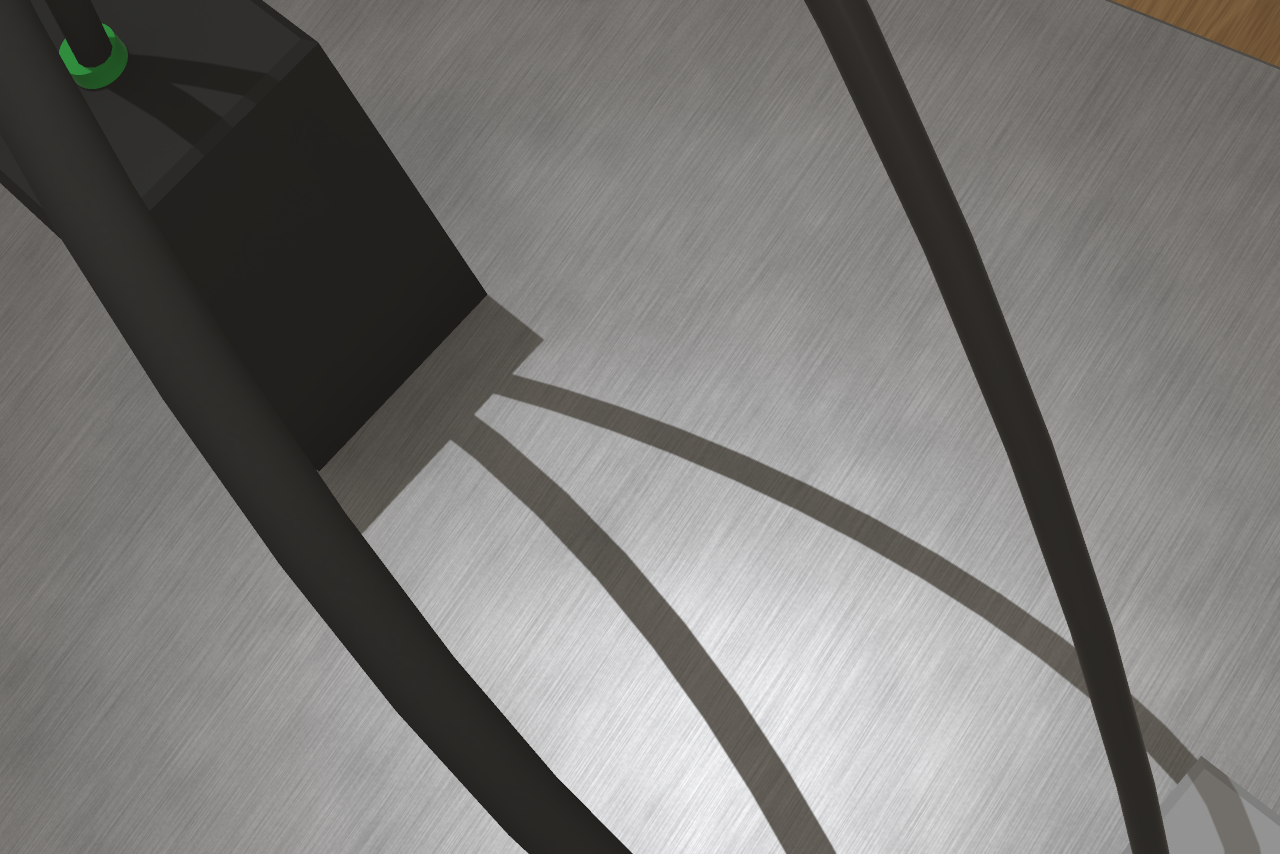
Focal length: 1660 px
Input: Check if the point at column 180, row 43 is closer to camera than the point at column 225, row 463. Write 1 for yes and 0 for no.
Output: 0
Input: How far from the camera would you say the point at column 459, row 5 is?
Output: About 0.468 meters from the camera.
Input: Which is farther from the spot the photo was taken from, the point at column 410, row 165 or the point at column 358, row 290?
Output: I'd go with the point at column 410, row 165.
